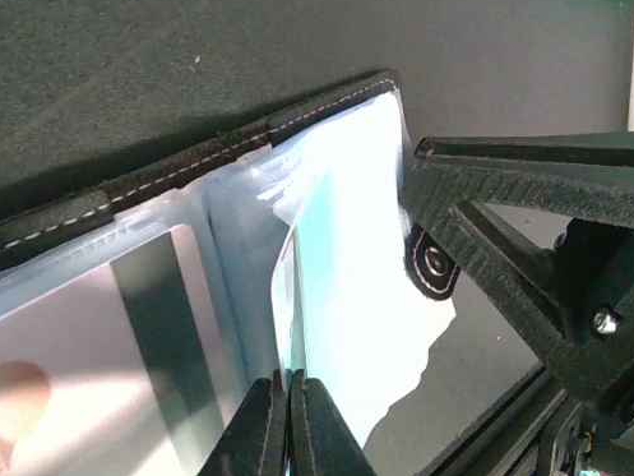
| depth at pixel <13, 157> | 75 millimeters |
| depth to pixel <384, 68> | 148 millimeters |
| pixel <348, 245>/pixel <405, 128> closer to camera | Pixel <348, 245> |
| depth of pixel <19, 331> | 75 millimeters |
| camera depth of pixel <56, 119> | 79 millimeters |
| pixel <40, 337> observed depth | 77 millimeters |
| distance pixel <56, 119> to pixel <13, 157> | 9 millimeters |
